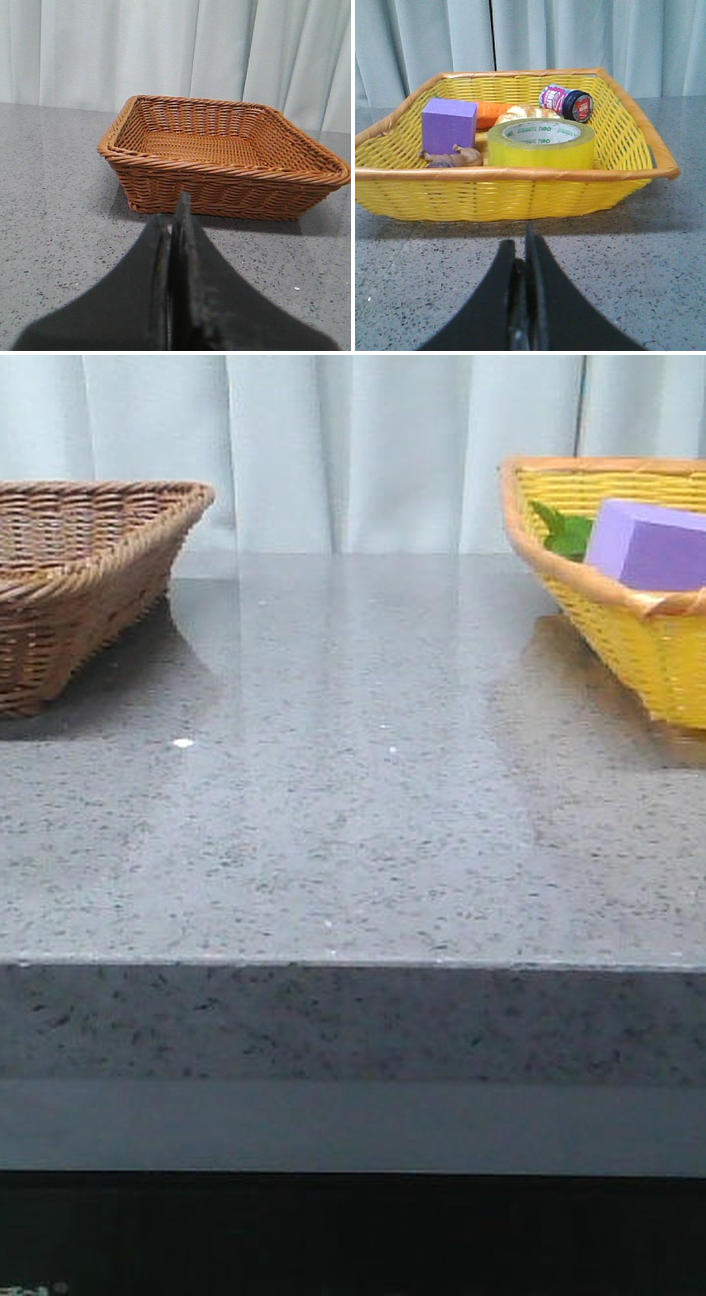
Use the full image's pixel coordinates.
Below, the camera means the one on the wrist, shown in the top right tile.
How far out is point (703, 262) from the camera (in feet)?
0.865

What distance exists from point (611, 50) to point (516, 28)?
0.636ft

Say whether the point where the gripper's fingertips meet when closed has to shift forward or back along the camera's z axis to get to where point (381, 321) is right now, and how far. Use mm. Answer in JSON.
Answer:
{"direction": "forward", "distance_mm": 105}

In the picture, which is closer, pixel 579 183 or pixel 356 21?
pixel 579 183

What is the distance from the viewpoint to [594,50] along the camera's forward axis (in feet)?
2.357

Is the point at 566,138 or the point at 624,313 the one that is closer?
the point at 624,313

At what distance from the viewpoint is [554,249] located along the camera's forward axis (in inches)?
11.15

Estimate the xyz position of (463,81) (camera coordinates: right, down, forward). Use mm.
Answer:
(-114, -161, 607)

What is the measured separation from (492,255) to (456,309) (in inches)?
2.26

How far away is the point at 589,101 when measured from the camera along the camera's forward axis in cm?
53.3

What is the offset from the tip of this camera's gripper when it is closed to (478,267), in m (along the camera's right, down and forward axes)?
(-0.037, 0.039, 0.149)

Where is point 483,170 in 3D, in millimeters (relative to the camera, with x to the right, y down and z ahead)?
(-35, -4, 273)

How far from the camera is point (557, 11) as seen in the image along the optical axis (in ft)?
2.237

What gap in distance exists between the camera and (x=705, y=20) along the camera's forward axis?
67.7cm

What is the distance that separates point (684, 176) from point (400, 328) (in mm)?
315

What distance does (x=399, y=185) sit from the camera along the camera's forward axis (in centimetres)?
28.7

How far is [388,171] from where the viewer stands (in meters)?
0.276

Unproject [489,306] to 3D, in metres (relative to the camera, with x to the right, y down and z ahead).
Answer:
(-0.009, 0.027, 0.076)

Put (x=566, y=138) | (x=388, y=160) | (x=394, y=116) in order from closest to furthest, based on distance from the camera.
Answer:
(x=388, y=160)
(x=566, y=138)
(x=394, y=116)

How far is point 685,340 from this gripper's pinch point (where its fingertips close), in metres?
0.137

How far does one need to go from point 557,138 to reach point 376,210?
20.7 centimetres

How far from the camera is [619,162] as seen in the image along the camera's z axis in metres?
0.363

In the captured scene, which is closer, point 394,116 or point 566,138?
point 566,138

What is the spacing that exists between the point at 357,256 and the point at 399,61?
0.573 m

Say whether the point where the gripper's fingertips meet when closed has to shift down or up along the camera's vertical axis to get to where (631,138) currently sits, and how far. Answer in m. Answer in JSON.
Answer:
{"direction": "up", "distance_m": 0.067}

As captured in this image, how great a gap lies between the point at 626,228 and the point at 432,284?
16.1cm

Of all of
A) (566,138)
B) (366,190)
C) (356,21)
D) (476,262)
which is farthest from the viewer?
(356,21)
